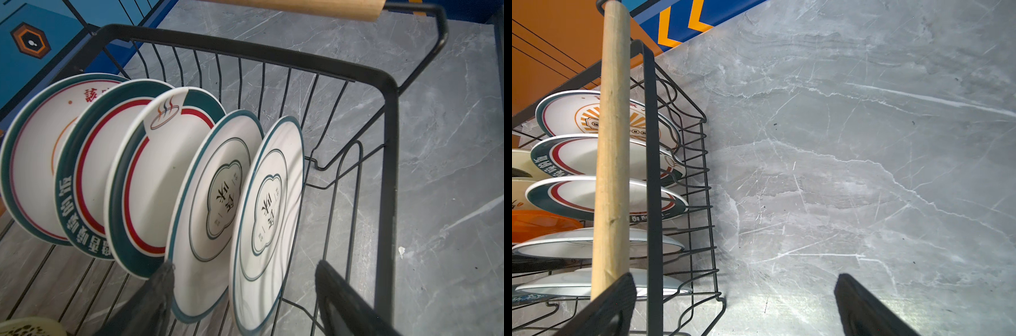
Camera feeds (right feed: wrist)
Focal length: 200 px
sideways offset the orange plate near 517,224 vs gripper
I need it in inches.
Looks like 14.1 in to the left.
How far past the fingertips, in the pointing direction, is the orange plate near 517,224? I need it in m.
It's 0.195 m.
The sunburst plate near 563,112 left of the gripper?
yes
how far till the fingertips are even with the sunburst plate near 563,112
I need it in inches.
7.6 in.
